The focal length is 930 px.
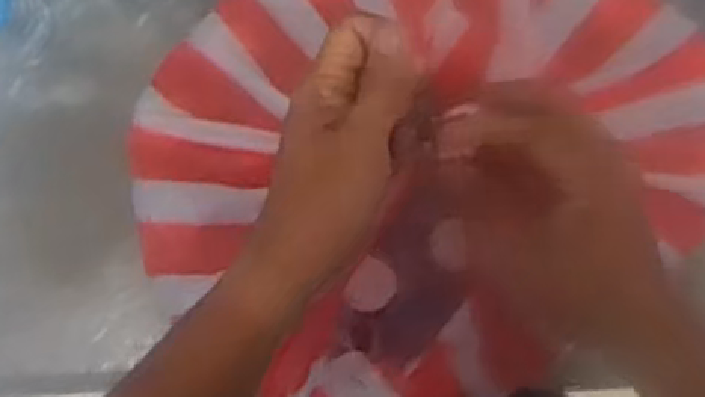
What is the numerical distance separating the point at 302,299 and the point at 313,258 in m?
0.02

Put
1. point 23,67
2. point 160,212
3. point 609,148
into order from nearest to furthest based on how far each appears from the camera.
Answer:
1. point 609,148
2. point 160,212
3. point 23,67

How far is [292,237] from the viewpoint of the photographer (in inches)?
17.35

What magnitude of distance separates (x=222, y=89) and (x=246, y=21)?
44 millimetres

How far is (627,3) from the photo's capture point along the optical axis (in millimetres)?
546

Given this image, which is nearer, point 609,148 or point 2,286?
point 609,148

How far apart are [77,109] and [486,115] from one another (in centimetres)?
41.3

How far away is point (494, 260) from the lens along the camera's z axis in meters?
0.51

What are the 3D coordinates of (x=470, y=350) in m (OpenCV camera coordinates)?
(0.063, 0.083, 0.521)

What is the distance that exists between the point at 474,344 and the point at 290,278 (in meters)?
0.13

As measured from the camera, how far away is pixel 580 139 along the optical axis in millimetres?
459

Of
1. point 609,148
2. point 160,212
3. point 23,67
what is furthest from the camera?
point 23,67

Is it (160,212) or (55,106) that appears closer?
(160,212)

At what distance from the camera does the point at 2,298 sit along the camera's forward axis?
744mm

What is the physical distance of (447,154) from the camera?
47.0cm

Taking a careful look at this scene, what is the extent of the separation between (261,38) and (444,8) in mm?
114

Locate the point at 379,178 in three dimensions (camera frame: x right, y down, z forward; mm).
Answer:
(12, -10, 444)

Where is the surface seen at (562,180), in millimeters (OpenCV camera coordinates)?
(99, -9, 457)

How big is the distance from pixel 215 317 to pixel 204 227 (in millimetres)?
103

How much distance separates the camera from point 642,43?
1.785ft

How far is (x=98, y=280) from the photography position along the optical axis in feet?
2.46

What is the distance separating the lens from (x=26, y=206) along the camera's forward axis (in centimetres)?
74.5

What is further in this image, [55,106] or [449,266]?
[55,106]
